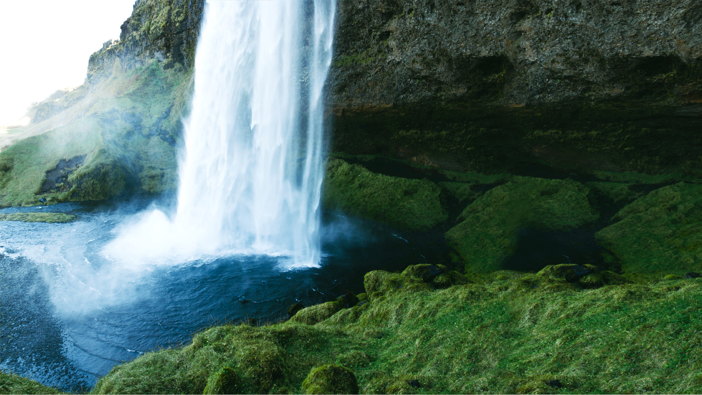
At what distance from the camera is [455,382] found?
7.43m

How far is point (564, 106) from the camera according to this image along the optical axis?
2008cm

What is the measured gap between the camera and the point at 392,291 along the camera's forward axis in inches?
578

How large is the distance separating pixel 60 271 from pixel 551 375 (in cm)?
2269

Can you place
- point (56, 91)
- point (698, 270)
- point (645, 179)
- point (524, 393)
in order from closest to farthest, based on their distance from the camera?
point (524, 393) → point (698, 270) → point (645, 179) → point (56, 91)

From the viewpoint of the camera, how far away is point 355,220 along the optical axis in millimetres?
29156

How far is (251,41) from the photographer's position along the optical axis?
2473cm

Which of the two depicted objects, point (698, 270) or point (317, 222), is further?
point (317, 222)

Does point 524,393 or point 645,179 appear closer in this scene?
point 524,393

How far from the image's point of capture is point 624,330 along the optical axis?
305 inches

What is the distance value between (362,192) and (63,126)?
38.9 m

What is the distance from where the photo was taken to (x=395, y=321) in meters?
11.8

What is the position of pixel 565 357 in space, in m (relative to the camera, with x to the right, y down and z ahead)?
(4.56, 3.39, 7.52)

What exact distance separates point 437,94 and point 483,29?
15.9ft

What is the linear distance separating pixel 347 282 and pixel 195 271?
26.9 ft

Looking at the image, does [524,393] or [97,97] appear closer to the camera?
[524,393]

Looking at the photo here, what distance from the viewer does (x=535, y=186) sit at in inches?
985

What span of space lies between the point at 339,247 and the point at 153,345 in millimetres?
12773

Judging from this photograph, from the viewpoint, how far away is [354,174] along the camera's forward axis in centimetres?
3219

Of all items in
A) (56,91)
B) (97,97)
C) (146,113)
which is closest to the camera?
(146,113)

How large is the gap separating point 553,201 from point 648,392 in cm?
2010

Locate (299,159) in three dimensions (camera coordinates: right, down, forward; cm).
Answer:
(-506, -376, 3516)

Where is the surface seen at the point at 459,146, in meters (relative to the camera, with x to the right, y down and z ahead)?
(8.30, -3.90, 27.11)
